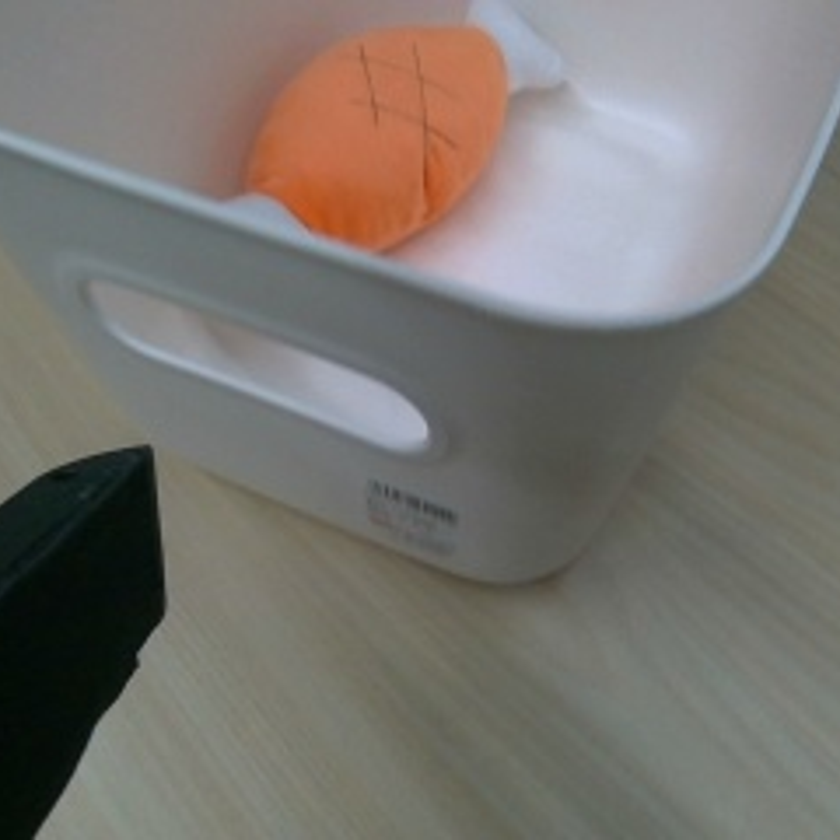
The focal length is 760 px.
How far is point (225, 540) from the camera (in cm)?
25.2
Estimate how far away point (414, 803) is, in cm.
21.4
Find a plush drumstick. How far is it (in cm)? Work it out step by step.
Pixel: (379, 138)
Edges: (328, 50), (467, 189)
Apparent span = √((467 - 328)² + (189 - 50)²) = 197 px
True span ≈ 7.3 cm
Depth = focal length · true span / apparent span = 760 · 7.3 / 197 = 28.2 cm
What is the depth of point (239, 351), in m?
0.29
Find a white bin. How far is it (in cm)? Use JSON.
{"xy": [428, 386], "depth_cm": 14.3}
